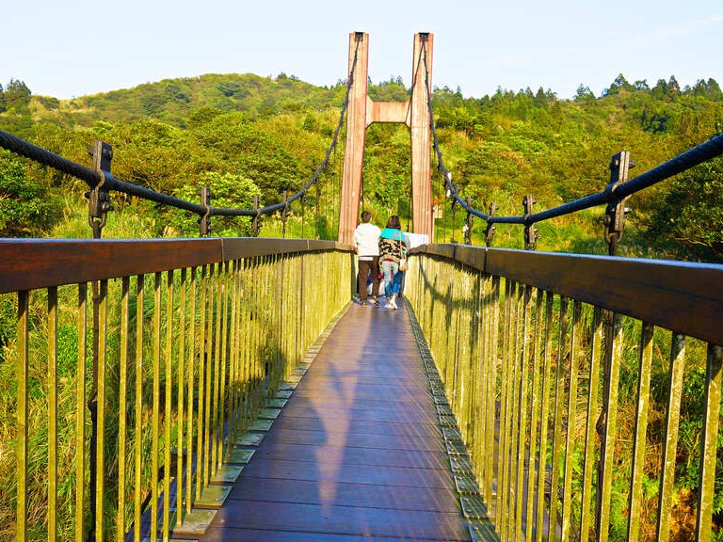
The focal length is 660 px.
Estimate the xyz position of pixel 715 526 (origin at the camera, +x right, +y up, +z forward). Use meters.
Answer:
(2.49, -1.79, 4.75)

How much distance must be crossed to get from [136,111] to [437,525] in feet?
221

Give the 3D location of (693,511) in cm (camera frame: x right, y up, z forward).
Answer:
(221, -160, 450)

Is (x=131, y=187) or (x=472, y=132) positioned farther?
(x=472, y=132)

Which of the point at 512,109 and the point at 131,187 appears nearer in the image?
the point at 131,187

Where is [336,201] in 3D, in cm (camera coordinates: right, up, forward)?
(-81, 225, 2147)

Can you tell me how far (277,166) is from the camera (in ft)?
78.8

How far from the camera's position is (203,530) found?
181cm

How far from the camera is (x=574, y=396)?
47.4 inches

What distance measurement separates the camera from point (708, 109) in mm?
43202

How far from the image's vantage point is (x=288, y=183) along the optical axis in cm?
2306

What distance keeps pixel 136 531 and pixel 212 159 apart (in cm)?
2126

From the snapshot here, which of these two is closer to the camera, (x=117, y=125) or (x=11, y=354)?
(x=11, y=354)

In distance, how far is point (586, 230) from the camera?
63.2ft

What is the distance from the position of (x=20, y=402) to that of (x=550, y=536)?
1001mm

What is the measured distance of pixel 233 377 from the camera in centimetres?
245

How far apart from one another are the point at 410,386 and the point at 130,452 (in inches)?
62.9

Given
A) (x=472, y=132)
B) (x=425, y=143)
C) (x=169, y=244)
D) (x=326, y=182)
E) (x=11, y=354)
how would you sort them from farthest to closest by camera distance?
(x=472, y=132)
(x=326, y=182)
(x=425, y=143)
(x=11, y=354)
(x=169, y=244)

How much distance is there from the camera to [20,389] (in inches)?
37.2

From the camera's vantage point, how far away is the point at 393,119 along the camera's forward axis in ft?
40.7

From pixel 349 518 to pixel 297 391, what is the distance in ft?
5.05

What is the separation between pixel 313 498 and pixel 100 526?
0.91 m

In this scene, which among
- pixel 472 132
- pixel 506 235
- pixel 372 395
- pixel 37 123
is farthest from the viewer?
pixel 472 132
